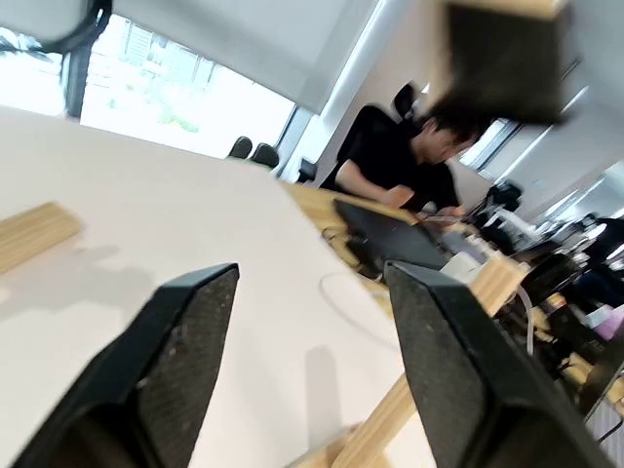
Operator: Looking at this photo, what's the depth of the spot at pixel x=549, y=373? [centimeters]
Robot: 63.0 centimetres
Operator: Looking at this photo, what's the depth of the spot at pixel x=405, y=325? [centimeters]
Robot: 8.6 centimetres
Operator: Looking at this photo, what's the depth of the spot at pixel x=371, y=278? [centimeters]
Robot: 57.9 centimetres
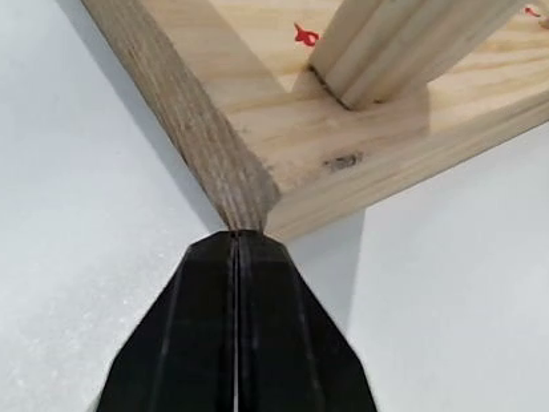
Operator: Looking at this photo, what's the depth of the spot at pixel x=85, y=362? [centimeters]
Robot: 8.0 centimetres
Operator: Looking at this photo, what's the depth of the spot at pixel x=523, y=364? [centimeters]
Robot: 12.4 centimetres
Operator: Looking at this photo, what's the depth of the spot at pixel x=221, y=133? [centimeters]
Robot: 9.5 centimetres
